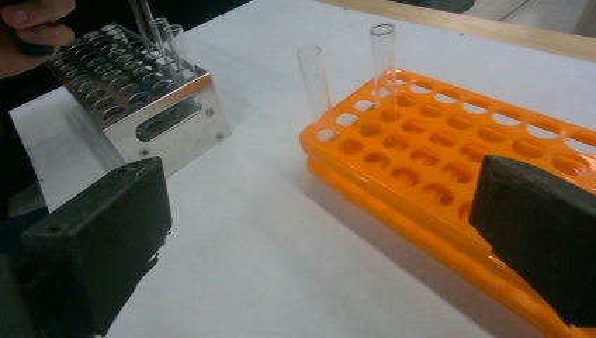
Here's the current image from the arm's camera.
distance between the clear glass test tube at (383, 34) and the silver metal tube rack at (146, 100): 194 mm
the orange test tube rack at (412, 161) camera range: 201 mm
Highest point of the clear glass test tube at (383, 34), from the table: 114 mm
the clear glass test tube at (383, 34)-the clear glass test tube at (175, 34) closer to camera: the clear glass test tube at (383, 34)
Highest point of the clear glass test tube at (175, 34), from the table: 110 mm
